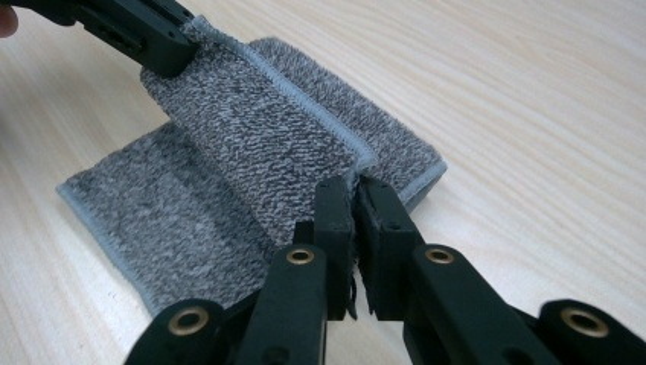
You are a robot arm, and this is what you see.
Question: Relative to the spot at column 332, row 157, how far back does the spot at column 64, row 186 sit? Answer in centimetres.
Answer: The depth of the spot at column 64, row 186 exceeds that of the spot at column 332, row 157 by 6.7 cm.

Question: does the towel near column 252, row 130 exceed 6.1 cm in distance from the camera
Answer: Yes

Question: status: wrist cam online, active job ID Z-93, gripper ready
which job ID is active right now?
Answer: The active job ID is Z-93.

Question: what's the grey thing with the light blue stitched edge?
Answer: a folded cloth

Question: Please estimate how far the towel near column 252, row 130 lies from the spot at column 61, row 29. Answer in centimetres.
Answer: A straight line from the towel near column 252, row 130 to the spot at column 61, row 29 would be 24.1 cm long.

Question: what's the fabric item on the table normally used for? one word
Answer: cleaning

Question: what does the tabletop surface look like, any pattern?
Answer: It has a pale, streaky wood-grain pattern.

